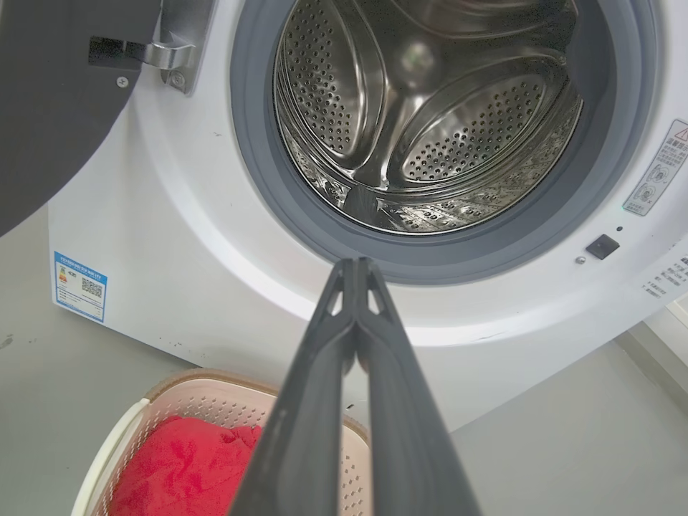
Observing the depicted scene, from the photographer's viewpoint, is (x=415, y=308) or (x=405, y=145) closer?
(x=415, y=308)

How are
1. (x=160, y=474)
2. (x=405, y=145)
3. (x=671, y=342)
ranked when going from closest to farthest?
(x=160, y=474) < (x=405, y=145) < (x=671, y=342)

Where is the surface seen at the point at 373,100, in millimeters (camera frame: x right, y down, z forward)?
(53, -293, 648)

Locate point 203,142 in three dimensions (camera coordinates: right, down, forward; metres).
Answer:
(-0.133, -0.110, 0.339)

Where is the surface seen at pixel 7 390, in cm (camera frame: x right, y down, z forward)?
(-41.7, 16.5, 44.4)

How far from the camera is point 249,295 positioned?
429 millimetres

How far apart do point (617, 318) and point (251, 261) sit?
1.340 feet

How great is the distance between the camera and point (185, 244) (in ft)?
1.297

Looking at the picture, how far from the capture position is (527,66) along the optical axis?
0.573 metres

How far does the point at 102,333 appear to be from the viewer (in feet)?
1.772

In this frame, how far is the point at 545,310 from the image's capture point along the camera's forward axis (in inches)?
15.14

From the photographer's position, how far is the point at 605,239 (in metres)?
0.328

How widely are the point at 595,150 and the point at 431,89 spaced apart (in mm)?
401

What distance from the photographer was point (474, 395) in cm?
48.2

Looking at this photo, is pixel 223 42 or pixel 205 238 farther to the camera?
pixel 205 238

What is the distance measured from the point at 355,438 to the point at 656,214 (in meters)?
0.411

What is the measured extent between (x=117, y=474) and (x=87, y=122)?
1.094 feet

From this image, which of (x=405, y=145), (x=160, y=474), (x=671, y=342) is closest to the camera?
(x=160, y=474)

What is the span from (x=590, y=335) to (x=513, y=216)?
0.525ft

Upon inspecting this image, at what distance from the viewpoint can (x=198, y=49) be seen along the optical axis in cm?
28.5

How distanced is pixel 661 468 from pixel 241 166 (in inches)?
51.96

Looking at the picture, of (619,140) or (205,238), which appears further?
(205,238)

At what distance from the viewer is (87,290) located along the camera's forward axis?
47.7cm
